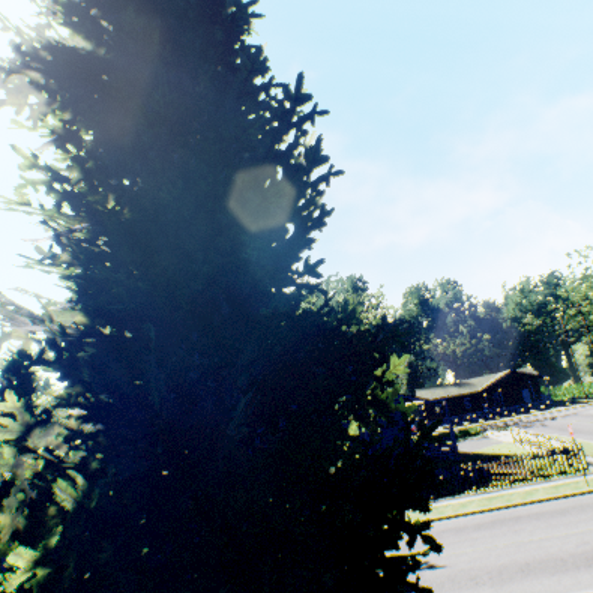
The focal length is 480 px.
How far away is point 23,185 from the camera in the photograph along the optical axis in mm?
7247

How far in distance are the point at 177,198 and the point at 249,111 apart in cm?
276

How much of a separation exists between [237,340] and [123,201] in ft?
8.24

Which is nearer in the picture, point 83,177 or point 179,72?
point 83,177

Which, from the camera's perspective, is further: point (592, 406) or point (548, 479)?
point (592, 406)

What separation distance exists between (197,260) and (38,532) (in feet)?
13.0

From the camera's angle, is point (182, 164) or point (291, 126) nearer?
point (182, 164)

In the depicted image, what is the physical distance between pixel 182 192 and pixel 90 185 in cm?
181

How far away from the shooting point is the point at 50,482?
6.41 meters

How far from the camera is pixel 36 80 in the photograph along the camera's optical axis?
7.85 metres

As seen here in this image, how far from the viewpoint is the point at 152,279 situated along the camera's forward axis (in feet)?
20.8

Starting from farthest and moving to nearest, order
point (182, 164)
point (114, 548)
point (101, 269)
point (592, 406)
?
point (592, 406), point (182, 164), point (101, 269), point (114, 548)

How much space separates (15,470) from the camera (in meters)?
6.52

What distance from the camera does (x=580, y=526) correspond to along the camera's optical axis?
45.7ft

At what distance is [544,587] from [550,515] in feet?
19.7

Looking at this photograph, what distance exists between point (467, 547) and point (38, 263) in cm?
1402

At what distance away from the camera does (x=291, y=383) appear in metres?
6.73

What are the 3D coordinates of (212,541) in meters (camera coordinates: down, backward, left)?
(2.49, -5.32, 0.83)

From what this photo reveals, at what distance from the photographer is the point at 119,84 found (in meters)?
7.33

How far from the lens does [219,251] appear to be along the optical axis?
655 cm

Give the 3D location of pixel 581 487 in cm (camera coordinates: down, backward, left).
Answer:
(731, -1805, -1107)

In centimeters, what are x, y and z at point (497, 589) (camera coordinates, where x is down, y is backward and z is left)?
(661, -1105, -463)

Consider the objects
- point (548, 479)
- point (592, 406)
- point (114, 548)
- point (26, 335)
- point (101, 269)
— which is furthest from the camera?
point (592, 406)
